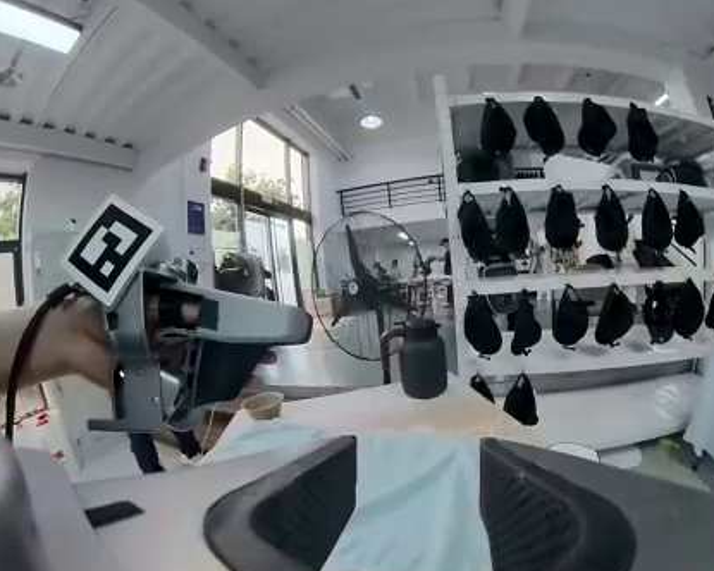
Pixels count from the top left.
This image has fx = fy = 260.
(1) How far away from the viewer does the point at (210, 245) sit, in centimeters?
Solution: Roughly 373.8 centimeters.
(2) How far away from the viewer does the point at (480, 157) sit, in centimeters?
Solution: Roughly 110.8 centimeters.
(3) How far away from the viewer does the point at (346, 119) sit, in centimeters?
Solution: Roughly 542.6 centimeters.
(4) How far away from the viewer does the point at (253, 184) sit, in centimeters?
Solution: Roughly 494.3 centimeters.
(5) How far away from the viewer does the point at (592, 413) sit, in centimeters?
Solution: Roughly 100.5 centimeters.
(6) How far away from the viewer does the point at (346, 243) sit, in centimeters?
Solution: Roughly 142.5 centimeters.
